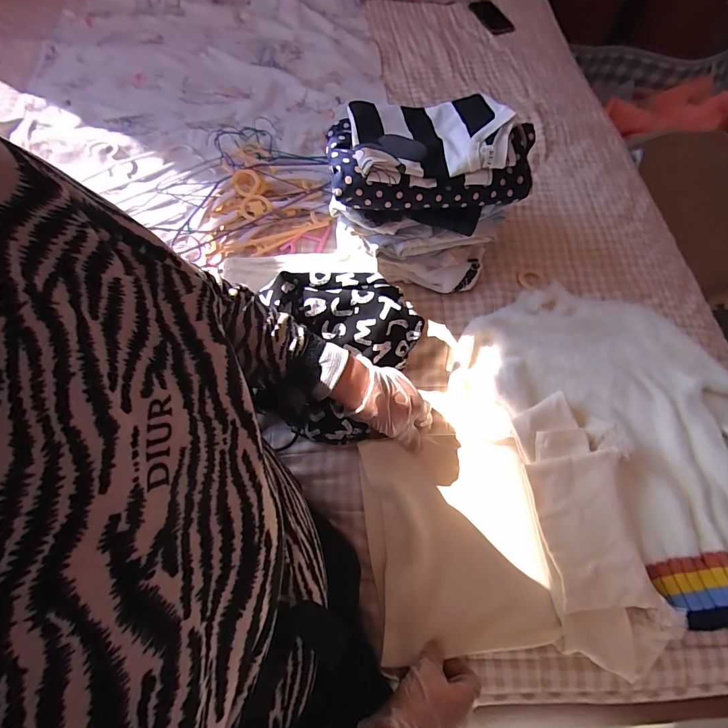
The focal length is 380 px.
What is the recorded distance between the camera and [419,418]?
0.50 metres

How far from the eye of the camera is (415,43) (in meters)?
1.02

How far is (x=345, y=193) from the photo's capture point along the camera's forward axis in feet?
1.59

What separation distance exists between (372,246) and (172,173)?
0.49m

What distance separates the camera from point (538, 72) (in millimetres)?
994

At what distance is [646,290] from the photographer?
674 mm

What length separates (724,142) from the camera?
4.185 ft

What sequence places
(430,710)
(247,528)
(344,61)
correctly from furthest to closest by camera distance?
(344,61)
(430,710)
(247,528)

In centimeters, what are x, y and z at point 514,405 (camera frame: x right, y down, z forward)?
(20.8, 5.7, 51.9)

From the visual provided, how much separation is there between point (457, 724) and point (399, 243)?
1.854 feet

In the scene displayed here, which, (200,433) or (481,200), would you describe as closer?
(200,433)

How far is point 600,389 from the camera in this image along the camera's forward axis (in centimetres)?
56.1

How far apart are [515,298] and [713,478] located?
1.185ft

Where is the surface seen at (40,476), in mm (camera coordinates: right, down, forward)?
(-137, 48, 162)

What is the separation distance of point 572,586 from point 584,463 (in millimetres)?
141

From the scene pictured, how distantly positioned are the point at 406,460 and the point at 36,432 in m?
0.41

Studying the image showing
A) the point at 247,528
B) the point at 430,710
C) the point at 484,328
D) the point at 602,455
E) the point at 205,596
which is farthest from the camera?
the point at 484,328

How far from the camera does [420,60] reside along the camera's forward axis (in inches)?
41.02

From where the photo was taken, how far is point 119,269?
0.20 m

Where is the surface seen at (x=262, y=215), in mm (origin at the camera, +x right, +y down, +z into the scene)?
(-187, -274, 698)

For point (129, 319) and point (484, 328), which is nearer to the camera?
point (129, 319)

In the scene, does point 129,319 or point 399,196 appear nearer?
point 129,319

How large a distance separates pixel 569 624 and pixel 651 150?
1.58 meters
